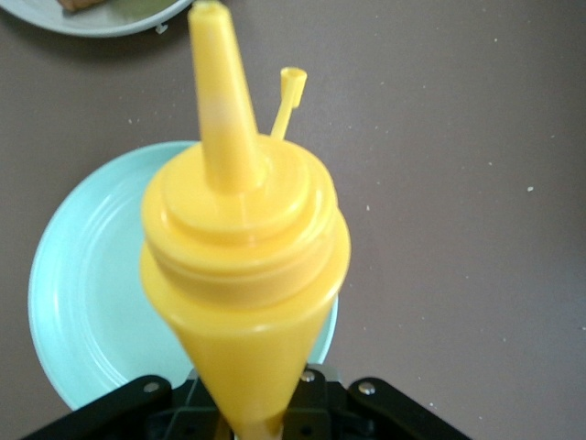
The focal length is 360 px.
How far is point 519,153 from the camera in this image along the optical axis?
0.270 metres

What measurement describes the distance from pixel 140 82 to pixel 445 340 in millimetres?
297

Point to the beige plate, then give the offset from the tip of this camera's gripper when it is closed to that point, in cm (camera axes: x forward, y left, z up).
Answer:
[91,19], offset (8.5, 13.4, 20.3)

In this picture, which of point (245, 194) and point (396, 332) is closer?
point (245, 194)

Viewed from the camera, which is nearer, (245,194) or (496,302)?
(245,194)

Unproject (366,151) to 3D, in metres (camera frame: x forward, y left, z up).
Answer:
(0.266, -0.054, 0.052)

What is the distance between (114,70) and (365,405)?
281 millimetres

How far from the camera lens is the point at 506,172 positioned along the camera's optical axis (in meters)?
0.269

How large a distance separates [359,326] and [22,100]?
0.300 metres

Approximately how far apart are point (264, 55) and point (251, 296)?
0.241 meters

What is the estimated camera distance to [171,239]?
0.230 feet

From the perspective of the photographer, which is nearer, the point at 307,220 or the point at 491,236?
the point at 307,220

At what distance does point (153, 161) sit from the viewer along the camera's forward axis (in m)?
0.241

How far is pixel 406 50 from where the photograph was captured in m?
0.272

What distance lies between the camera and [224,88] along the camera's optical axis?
6.5cm

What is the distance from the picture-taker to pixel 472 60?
0.273 metres

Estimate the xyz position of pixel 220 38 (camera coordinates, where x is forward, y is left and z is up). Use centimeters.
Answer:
(6.9, 1.5, 3.6)

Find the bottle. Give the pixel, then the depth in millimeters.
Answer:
(244,258), 70 millimeters

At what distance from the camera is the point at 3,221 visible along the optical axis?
0.255 meters
